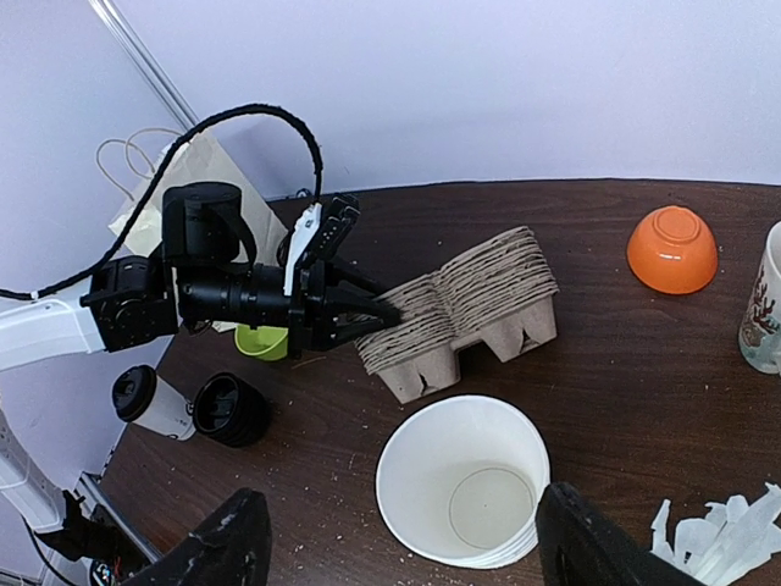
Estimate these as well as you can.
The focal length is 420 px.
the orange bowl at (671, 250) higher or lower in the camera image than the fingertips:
Higher.
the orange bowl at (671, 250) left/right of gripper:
Right.
